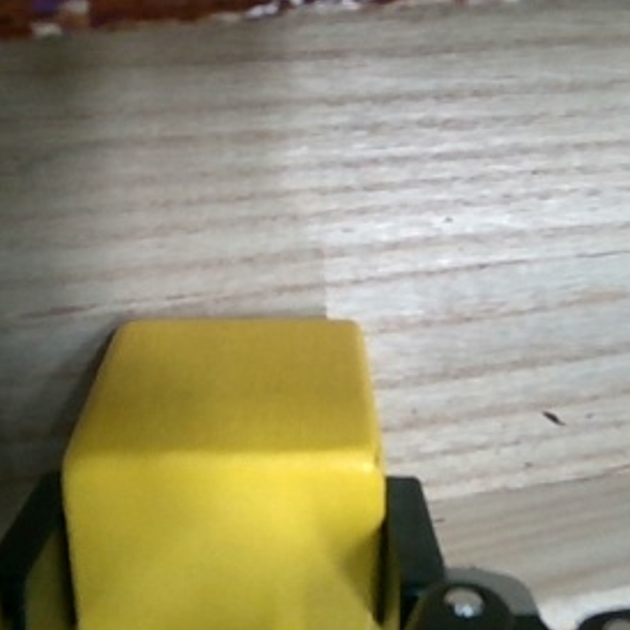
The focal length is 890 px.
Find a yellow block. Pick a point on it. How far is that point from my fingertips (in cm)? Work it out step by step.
Where the fingertips would meet: at (236, 525), depth ≈ 16.4 cm
Yellow block: at (226, 490), depth ≈ 13.5 cm
Forward = object depth - fingertip depth = 13.5 - 16.4 = -2.9 cm
Right of the fingertips ≈ 0.0 cm
Down from the fingertips ≈ -1.6 cm
Total distance = sqrt(forward^2 + right^2 + down^2) = sqrt((-2.9)^2 + 0.0^2 + (-1.6)^2) = 3.3 cm
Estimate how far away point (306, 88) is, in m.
0.181
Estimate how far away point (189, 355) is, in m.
0.166
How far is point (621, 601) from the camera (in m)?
0.173
